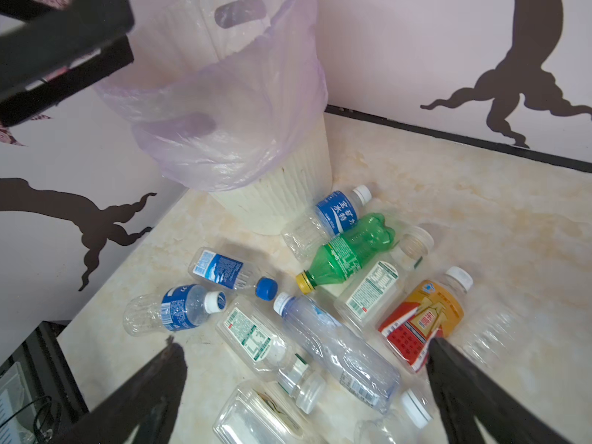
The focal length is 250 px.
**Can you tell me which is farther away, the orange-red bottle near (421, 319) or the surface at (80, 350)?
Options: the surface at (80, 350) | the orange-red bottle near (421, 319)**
the surface at (80, 350)

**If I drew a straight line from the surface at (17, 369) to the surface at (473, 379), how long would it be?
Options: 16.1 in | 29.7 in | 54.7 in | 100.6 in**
29.7 in

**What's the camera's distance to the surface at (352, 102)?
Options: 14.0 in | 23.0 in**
23.0 in

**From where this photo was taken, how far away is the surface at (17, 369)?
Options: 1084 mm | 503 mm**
503 mm

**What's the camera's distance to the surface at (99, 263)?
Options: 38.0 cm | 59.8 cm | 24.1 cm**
59.8 cm

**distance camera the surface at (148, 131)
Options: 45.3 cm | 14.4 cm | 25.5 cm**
25.5 cm

